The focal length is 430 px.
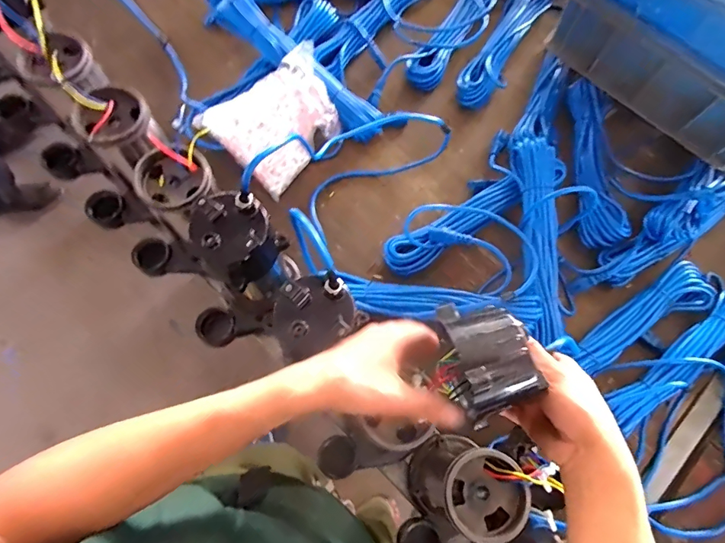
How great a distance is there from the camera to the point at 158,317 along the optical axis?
58.72 inches

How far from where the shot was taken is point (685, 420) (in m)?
0.661

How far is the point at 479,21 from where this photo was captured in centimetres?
86.0

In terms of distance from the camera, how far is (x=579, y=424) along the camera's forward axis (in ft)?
1.114

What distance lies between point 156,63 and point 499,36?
2.209ft

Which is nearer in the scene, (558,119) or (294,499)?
(294,499)

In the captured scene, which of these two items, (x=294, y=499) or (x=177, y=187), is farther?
(x=177, y=187)

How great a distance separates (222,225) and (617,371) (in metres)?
0.630

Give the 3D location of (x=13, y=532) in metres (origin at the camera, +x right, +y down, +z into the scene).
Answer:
(-0.239, 0.179, 0.303)

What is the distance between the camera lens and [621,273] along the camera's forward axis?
0.698m

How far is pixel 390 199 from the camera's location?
77.4 centimetres

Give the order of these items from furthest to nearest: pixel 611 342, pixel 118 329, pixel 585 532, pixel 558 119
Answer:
pixel 118 329 → pixel 558 119 → pixel 611 342 → pixel 585 532

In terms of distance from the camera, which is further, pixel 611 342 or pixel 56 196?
pixel 56 196

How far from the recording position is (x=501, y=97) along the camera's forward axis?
87.0cm

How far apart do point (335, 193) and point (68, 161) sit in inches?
16.84

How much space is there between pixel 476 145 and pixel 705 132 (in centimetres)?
38.0

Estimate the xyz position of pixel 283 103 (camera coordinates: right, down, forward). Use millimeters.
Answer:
(-133, -285, 746)

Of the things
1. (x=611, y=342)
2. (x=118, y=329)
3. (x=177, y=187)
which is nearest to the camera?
(x=177, y=187)

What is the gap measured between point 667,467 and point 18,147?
1989 mm

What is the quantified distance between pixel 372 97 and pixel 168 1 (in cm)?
49.2

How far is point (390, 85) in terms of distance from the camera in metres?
0.874

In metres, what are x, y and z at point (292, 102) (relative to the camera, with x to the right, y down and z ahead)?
(-0.118, -0.288, 0.751)

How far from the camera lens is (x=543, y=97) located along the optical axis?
816mm
